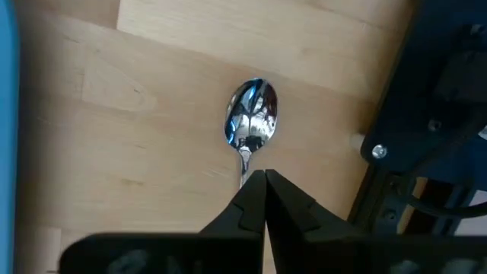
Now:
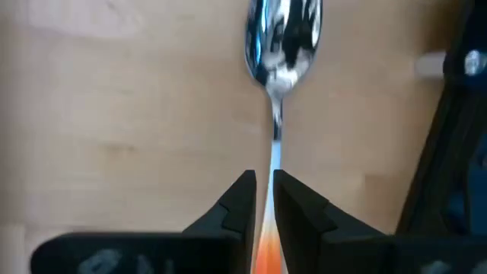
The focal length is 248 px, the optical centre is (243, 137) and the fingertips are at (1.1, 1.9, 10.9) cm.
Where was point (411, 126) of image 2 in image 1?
[345, 181]
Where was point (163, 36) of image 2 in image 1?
[169, 113]
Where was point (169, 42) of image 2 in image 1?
[173, 116]
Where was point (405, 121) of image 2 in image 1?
[340, 177]
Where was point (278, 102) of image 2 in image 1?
[247, 157]
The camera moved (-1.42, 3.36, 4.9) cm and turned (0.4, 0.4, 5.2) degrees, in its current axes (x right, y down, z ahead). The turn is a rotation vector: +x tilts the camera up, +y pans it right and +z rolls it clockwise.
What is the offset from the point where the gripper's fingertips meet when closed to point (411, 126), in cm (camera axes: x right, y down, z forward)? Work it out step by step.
In image 1: (345, 181)
Lens distortion: small
With the camera's turn undone = (345, 181) rotated by (-0.4, -0.4, -5.2) degrees = (347, 173)
Disparity in x = 347 - 411 = -64 px
Pixels from centre = 347 - 243 = 104 px
Depth = (focal length * move right - pixels from centre * move ahead) / disparity = (248 * (-1.42) - 104 * 4.9) / (-64) = (-352.16 - 509.6) / (-64) = -861.76 / (-64) = 13.5 cm
Right of the camera = (x - centre x) * depth / focal length = (411 - 243) * 13.5 / 248 = 9.1 cm
Down from the camera = (y - centre y) * depth / focal length = (126 - 137) * 13.5 / 248 = -0.6 cm
From the fingertips = (right, down, depth) - fingertips = (9.1, -0.6, 13.5) - (1.1, 1.9, 10.9) = (8.0, -2.5, 2.6) cm
Would the fingertips close on that exact spot? no
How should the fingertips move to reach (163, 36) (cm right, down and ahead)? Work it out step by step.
In image 1: (169, 113)
Lens distortion: small
With the camera's turn undone = (169, 113) rotated by (-0.4, -0.4, -5.2) degrees = (165, 122)
Disparity in y = 122 - 36 = 86 px
Pixels from centre = 122 - 137 = -15 px
Depth = (focal length * move down - pixels from centre * move ahead) / disparity = (248 * 3.36 - (-15) * 4.9) / 86 = (833.28 - (-73.5)) / 86 = 906.78 / 86 = 10.5 cm
Right of the camera = (x - centre x) * depth / focal length = (163 - 243) * 10.5 / 248 = -3.4 cm
Down from the camera = (y - centre y) * depth / focal length = (36 - 137) * 10.5 / 248 = -4.3 cm
From the fingertips = (right, down, depth) - fingertips = (-3.4, -4.3, 10.5) - (1.1, 1.9, 10.9) = (-4.5, -6.2, -0.4) cm
Would the fingertips close on that exact spot? no
